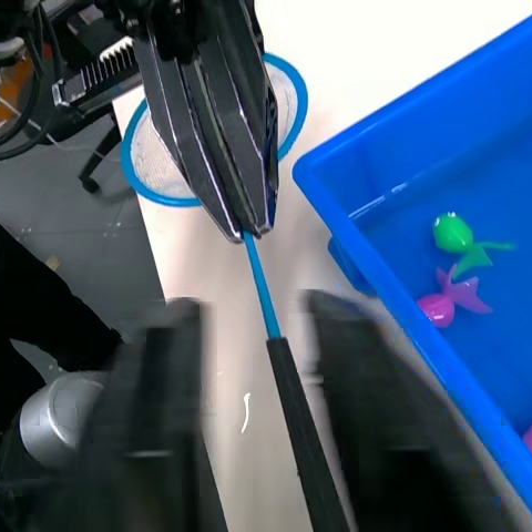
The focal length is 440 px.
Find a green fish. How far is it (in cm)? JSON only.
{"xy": [452, 232], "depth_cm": 23.4}
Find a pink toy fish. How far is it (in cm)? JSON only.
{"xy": [437, 305], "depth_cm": 21.9}
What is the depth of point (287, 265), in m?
0.297
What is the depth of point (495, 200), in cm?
24.9
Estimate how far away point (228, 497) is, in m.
0.241
